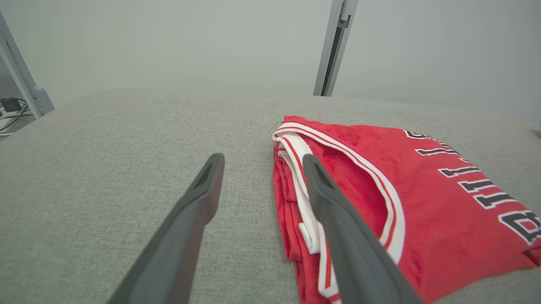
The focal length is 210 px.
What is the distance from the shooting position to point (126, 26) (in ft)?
1.99

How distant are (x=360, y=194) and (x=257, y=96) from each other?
0.30 meters

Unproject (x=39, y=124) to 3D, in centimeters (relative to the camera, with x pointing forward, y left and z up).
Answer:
(30.3, 35.4, 3.2)

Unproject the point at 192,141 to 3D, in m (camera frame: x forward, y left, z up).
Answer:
(0.265, 0.098, 0.005)

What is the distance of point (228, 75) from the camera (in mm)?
708

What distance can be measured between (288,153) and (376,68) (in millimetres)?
681

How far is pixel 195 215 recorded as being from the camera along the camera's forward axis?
0.235 feet

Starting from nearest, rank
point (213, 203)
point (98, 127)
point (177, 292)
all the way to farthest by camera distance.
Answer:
point (177, 292)
point (213, 203)
point (98, 127)

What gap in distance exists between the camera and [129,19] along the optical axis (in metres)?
0.59

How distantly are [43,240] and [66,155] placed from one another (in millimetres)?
121

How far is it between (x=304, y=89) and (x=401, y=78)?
349 millimetres

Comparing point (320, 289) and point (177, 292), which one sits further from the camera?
point (320, 289)

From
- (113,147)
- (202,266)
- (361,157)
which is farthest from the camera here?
(113,147)

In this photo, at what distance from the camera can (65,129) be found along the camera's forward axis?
285 mm

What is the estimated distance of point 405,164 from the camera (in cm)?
19.9

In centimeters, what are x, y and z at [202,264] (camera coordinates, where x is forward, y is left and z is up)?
(14.9, 4.9, -8.7)

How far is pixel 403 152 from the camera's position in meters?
0.21

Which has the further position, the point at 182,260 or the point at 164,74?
the point at 164,74

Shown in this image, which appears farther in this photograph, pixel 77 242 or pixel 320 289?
pixel 77 242

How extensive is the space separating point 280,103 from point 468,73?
0.79 metres

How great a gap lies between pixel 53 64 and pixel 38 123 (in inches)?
21.94

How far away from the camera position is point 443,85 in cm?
74.5

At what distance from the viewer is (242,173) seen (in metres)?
0.22
